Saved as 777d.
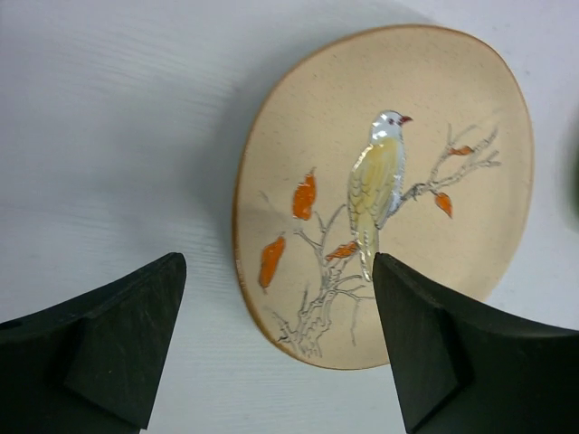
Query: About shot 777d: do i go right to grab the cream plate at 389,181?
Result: yes
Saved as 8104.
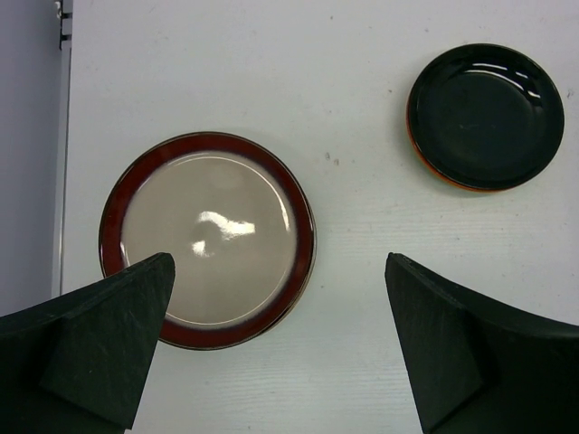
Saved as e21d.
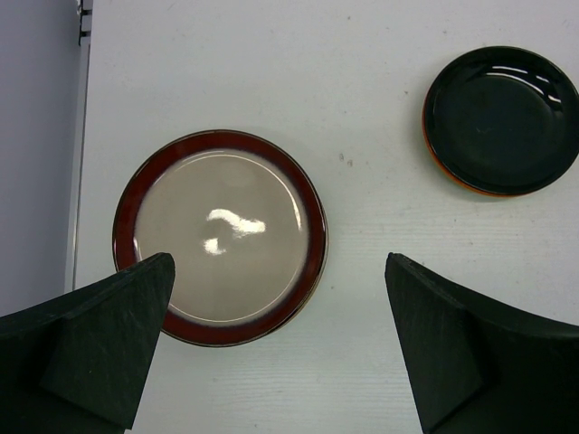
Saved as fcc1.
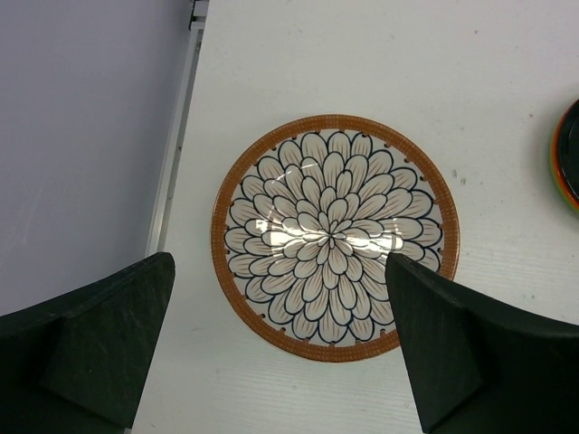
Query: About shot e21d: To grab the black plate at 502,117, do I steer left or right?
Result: right
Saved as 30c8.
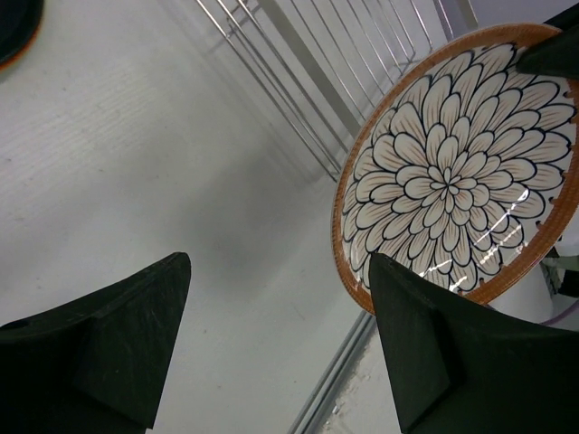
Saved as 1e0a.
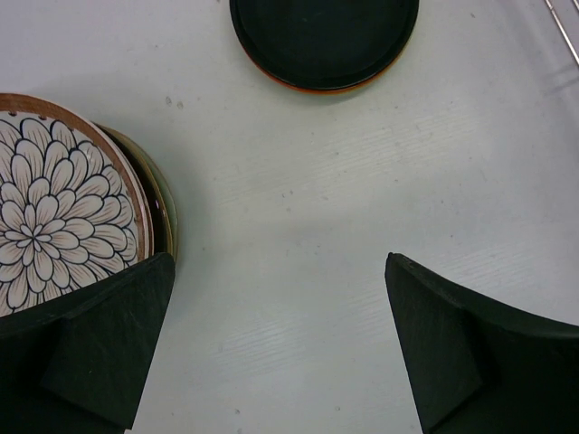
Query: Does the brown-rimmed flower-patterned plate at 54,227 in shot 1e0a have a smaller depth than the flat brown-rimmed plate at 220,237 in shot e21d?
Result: yes
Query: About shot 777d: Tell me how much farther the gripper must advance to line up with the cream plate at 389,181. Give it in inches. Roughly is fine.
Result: 3in
